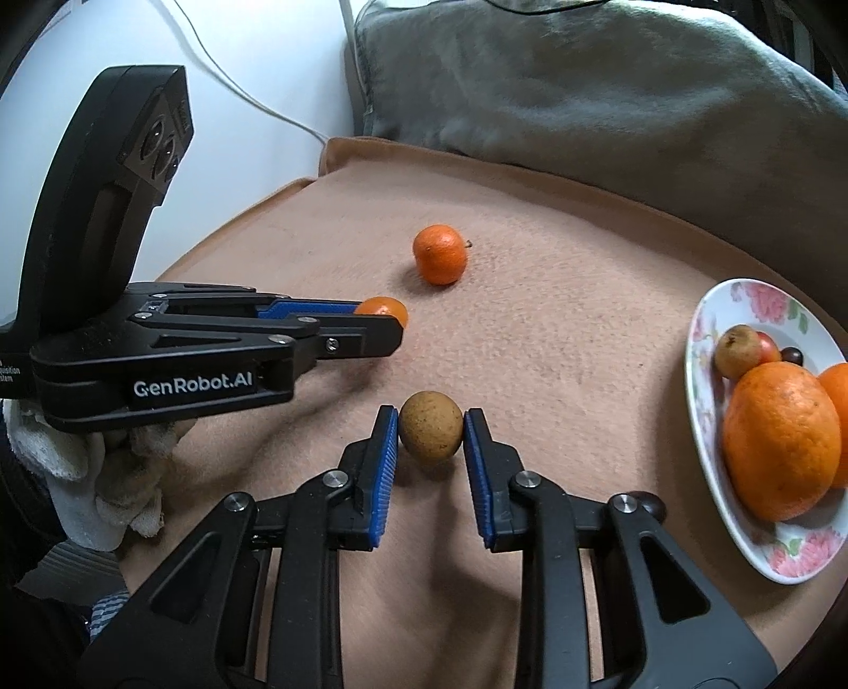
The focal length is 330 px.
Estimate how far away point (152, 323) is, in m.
0.075
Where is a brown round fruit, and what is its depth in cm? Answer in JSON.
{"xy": [431, 417], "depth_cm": 11.3}
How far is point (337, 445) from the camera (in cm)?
14.3
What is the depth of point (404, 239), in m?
0.242
